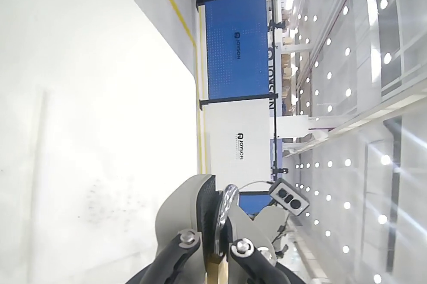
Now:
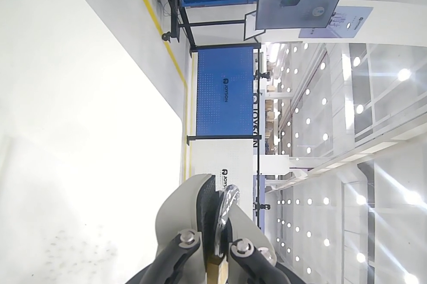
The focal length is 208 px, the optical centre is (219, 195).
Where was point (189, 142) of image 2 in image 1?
[201, 106]
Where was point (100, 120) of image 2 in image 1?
[119, 74]
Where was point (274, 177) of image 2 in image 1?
[292, 140]
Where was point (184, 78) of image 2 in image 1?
[192, 36]
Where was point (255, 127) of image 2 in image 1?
[271, 86]
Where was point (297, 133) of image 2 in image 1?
[317, 90]
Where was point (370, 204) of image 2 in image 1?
[395, 163]
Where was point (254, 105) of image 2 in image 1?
[270, 62]
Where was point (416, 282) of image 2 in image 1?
out of view
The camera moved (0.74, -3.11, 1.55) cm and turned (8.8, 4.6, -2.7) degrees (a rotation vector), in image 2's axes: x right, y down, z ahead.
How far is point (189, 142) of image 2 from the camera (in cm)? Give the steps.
Match in image 1: (201, 106)
Lens distortion: small
Corrected for the turn = (201, 106) rotated by (-8.8, -4.6, 2.7) degrees = (189, 140)
Shift in y = 140 − 142 = -2 px, too small to triangulate
Depth by eye ≈ 329.4 cm
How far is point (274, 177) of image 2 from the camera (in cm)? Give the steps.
Match in image 1: (292, 140)
Lens distortion: small
Corrected for the turn = (292, 140) rotated by (-8.8, -4.6, 2.7) degrees = (274, 177)
Shift in x = 274 − 274 = 0 px, too small to triangulate
Depth by eye ≈ 729.3 cm
